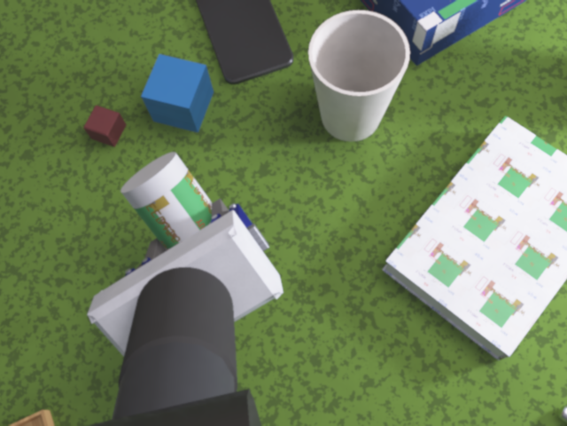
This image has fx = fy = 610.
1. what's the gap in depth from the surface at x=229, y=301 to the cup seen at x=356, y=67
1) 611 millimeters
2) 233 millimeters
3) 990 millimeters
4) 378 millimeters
2
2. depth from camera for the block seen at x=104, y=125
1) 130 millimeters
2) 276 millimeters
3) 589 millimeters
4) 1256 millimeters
3
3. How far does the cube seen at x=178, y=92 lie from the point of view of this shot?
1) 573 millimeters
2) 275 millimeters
1
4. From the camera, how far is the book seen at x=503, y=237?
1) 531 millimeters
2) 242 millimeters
1
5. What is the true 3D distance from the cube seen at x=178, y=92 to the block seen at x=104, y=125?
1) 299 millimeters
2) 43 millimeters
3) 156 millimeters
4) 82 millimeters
4
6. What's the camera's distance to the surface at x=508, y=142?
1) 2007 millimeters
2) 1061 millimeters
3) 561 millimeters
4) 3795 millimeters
3
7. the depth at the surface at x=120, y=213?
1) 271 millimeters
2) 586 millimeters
2
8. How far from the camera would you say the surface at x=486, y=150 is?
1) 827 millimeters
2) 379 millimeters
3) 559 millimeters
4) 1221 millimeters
3
